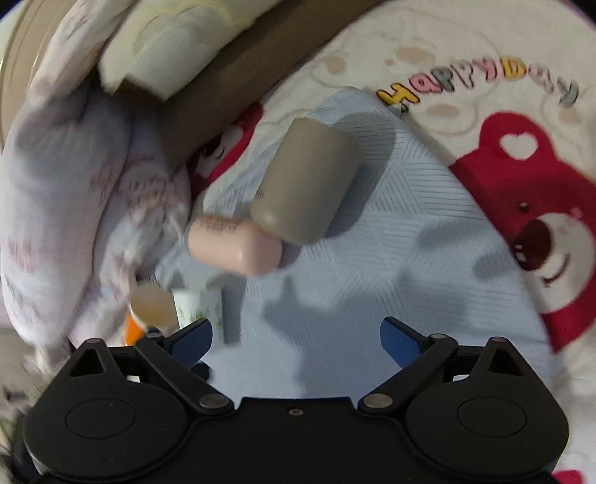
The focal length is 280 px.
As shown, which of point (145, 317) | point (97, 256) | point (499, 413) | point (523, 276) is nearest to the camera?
point (499, 413)

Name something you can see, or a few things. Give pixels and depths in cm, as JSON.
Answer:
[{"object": "pink cup", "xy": [232, 244], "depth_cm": 27.4}, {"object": "taupe cup", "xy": [305, 182], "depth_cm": 22.3}, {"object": "cloth", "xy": [372, 279], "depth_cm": 24.8}]

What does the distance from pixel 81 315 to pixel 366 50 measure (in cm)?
75.2

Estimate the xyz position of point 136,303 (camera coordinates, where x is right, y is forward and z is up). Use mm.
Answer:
(-245, 365, -68)

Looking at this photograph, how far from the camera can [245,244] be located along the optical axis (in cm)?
26.7

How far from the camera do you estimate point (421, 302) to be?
0.220 meters

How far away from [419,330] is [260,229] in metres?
0.175

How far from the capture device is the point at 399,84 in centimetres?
26.1

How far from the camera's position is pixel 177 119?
0.359 meters

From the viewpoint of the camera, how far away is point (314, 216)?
0.770 feet

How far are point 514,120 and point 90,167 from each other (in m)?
0.513

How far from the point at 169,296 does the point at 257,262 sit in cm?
22.7

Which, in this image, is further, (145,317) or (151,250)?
(151,250)

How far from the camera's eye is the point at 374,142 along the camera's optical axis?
0.256 m

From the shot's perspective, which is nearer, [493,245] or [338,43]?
[493,245]

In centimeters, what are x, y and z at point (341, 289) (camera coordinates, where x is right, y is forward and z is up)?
(4.2, 26.4, -2.9)

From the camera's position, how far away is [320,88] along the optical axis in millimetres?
315

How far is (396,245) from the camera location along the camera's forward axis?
238 mm
